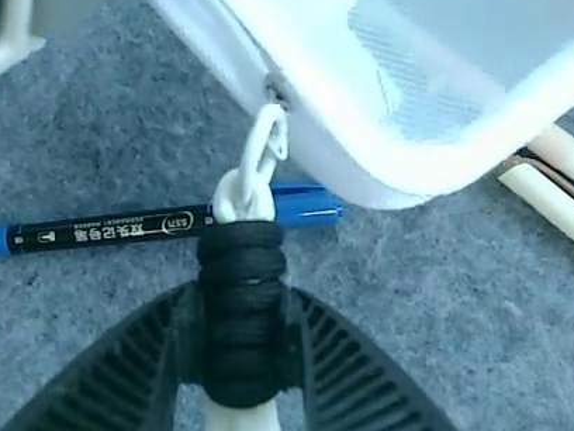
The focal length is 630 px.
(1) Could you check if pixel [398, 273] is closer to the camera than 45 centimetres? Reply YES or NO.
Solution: YES
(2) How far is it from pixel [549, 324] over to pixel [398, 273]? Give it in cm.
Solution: 5.1
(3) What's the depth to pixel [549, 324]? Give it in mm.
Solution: 214
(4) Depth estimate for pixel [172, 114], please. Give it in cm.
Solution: 22.3
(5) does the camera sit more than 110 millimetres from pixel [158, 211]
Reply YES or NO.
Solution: YES
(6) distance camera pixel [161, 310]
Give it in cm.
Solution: 11.6
